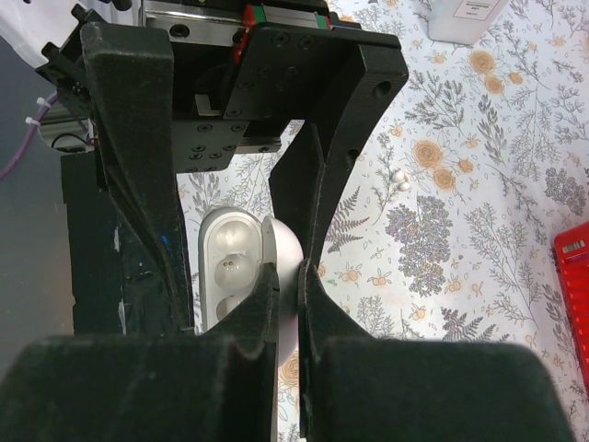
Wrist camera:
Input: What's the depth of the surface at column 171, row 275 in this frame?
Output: 15 centimetres
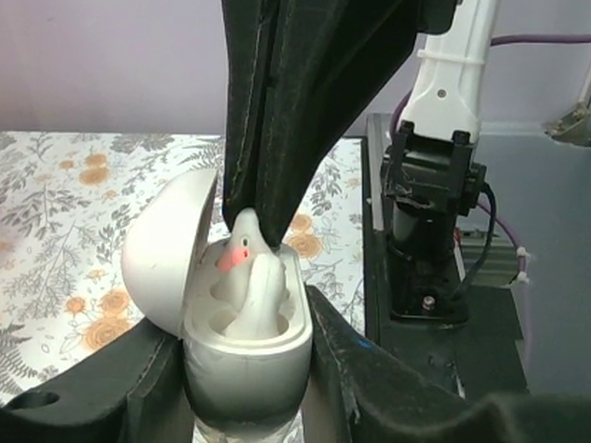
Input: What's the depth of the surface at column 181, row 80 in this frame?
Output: 80 centimetres
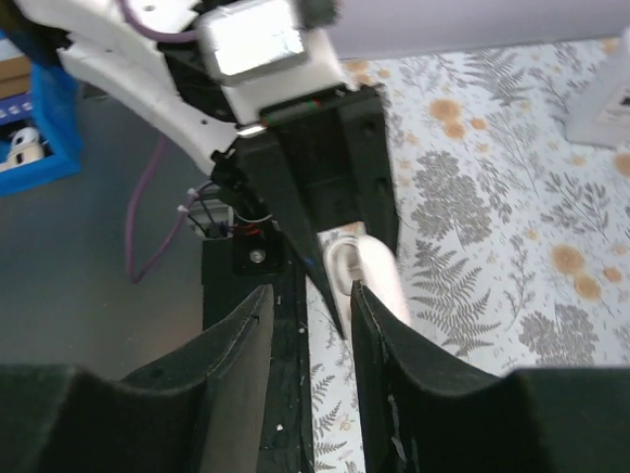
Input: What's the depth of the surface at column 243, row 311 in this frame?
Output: 12 centimetres
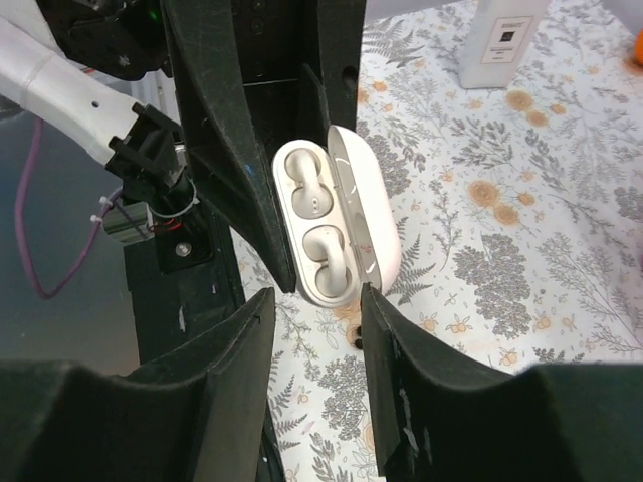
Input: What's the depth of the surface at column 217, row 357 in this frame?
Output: 8 centimetres
